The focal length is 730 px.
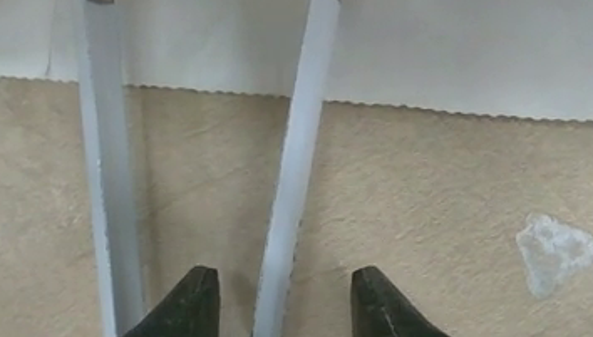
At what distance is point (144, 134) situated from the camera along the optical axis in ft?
0.55

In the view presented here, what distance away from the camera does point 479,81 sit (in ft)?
0.51

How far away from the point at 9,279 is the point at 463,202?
10.7 cm

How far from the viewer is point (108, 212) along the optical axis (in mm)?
162

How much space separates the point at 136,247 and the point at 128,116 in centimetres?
3.0

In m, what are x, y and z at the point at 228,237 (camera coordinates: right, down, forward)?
(-0.015, 0.016, 0.163)

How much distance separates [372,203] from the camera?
15.9cm

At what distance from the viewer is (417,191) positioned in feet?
0.52

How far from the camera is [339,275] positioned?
16.0 cm

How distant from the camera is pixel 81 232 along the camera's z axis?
0.17 metres

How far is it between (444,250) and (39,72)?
3.99 inches

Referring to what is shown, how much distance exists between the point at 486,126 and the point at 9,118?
0.361 feet

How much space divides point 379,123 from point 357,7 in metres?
0.03

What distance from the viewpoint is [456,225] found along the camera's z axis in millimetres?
157

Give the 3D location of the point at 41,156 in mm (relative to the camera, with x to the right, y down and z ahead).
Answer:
(-60, -3, 170)

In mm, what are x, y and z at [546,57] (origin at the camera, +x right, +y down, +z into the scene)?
(53, -23, 154)

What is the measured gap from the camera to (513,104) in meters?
0.15
